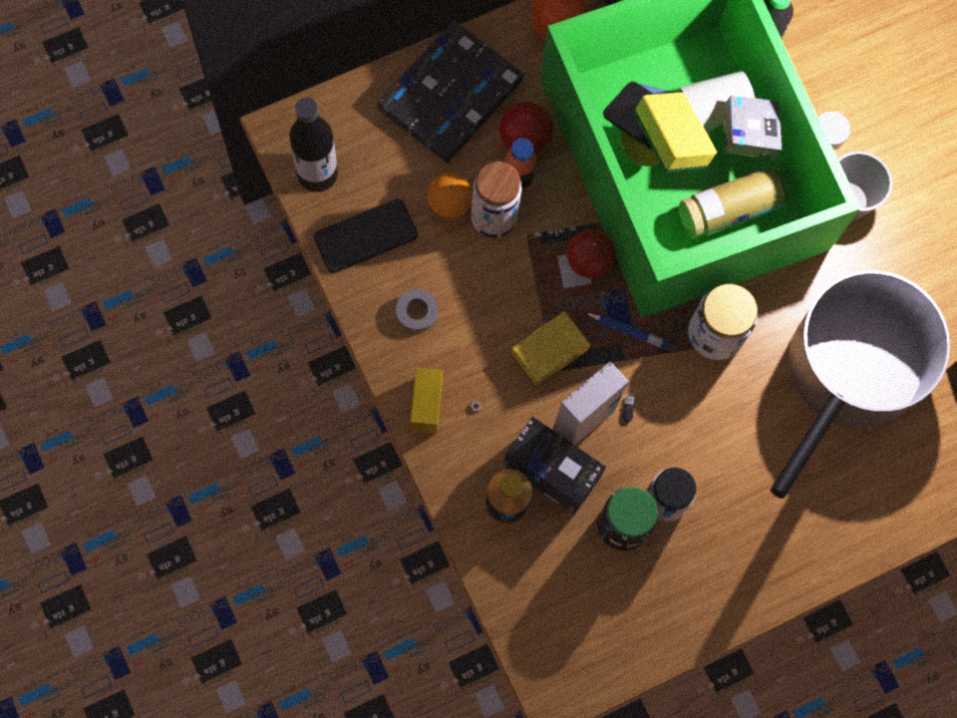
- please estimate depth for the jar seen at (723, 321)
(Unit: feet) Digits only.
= 7.3
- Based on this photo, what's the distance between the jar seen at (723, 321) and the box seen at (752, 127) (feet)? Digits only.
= 0.9
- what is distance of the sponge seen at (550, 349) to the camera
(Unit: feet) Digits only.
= 7.5
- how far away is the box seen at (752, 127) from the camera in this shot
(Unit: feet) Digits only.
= 7.5
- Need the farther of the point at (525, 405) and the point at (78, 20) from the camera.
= point at (78, 20)
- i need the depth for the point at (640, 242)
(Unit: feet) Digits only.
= 7.2
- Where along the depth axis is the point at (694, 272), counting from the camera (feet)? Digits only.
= 7.3
